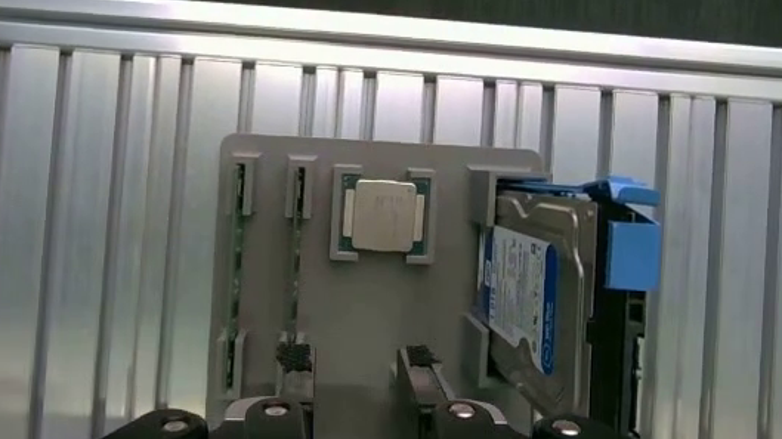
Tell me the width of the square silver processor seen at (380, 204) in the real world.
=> 0.043 m
